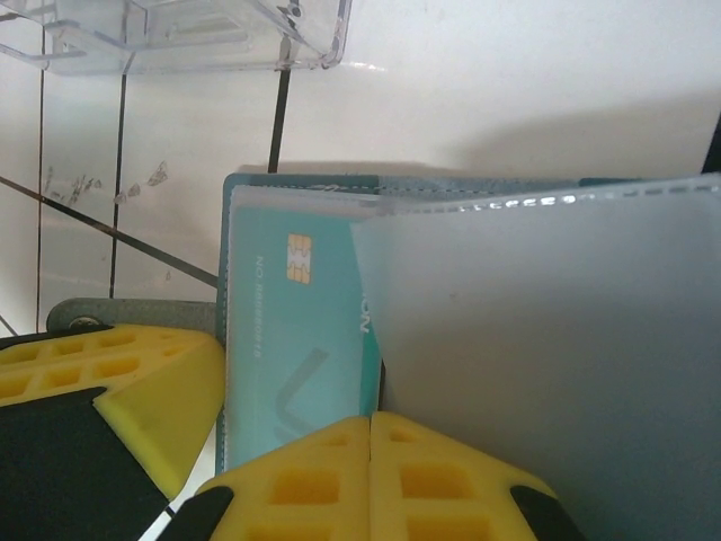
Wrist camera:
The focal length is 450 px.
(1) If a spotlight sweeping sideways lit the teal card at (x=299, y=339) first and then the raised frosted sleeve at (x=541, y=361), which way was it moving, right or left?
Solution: Right
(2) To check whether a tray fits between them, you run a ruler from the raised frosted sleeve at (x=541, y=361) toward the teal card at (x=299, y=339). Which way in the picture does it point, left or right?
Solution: Left
